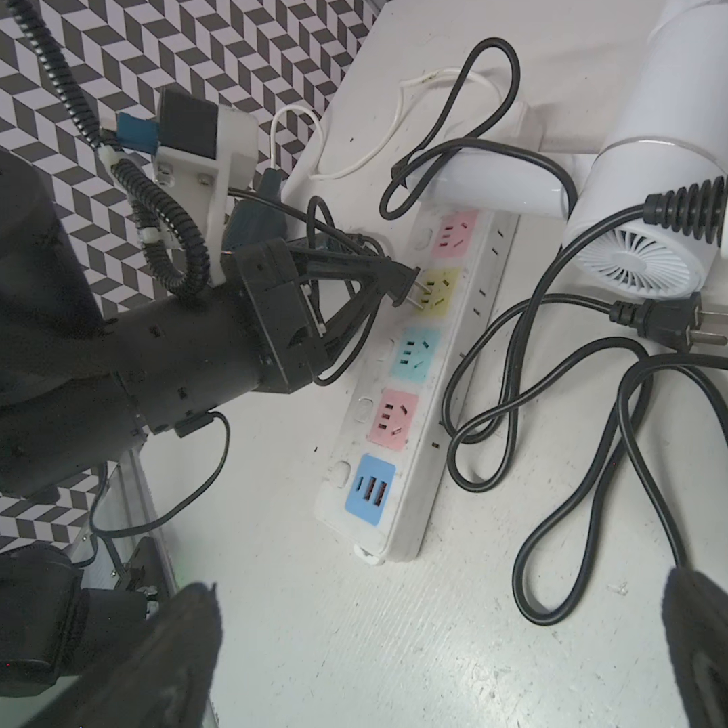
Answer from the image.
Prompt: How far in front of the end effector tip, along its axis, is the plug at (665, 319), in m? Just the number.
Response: 0.131

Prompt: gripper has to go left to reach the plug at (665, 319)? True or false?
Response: False

